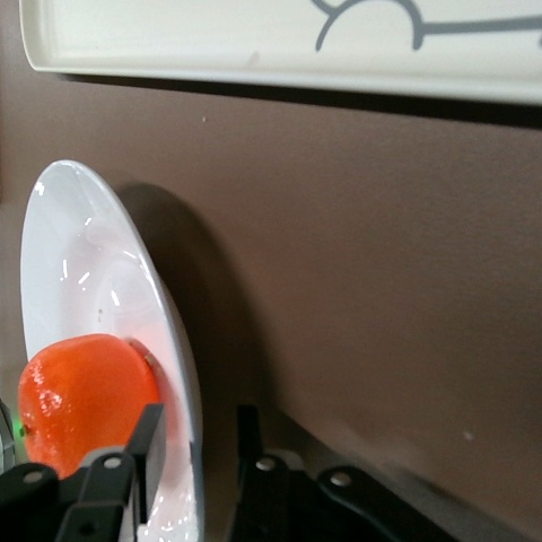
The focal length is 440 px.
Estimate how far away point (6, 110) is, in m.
0.409
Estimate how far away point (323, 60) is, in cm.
11.7
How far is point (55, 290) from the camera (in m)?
0.274
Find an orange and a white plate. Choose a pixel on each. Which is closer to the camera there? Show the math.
Orange: at (87, 386), depth ≈ 18.6 cm
White plate: at (89, 281), depth ≈ 25.4 cm
Depths: 18.6 < 25.4
Answer: orange
